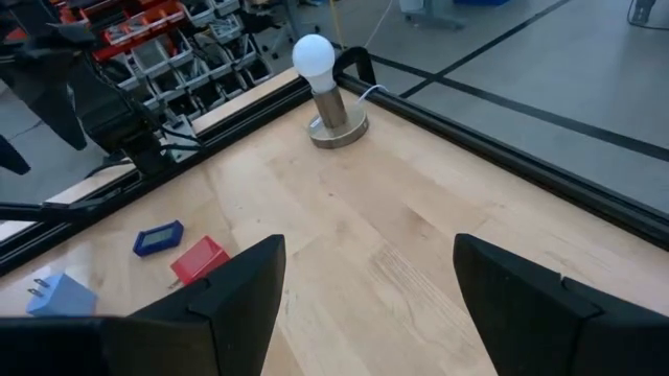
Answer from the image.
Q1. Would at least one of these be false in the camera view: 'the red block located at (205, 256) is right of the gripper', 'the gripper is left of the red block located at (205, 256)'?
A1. Yes

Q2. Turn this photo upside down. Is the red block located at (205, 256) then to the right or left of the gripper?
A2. Right

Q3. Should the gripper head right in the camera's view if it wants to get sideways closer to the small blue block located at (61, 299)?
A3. No

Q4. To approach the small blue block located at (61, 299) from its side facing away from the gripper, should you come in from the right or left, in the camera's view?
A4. Left

